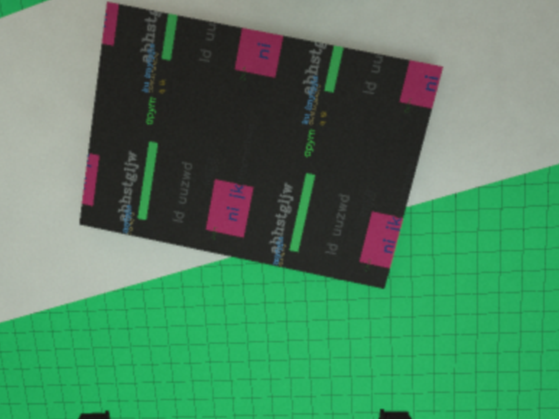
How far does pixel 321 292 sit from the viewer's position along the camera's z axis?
36.6 centimetres

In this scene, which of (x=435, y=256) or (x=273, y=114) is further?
(x=435, y=256)

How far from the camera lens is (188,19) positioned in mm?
327

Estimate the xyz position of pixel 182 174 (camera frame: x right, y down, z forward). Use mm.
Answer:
(-67, -24, 342)

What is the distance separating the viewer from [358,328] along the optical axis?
36.9cm

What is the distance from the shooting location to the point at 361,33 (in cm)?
33.9

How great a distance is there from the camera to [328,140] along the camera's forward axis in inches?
13.25

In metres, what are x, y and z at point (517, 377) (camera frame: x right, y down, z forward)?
(0.176, 0.125, 0.372)

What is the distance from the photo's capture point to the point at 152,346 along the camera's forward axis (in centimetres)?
37.6

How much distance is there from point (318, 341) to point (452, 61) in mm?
217

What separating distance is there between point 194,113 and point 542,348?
0.990 feet

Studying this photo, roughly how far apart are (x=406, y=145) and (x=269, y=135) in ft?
0.299

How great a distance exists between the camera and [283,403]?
1.247 ft

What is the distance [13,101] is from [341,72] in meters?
0.232

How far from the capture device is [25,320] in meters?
0.376

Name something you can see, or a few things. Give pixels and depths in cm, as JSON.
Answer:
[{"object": "book", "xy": [254, 143], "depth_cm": 33.8}]
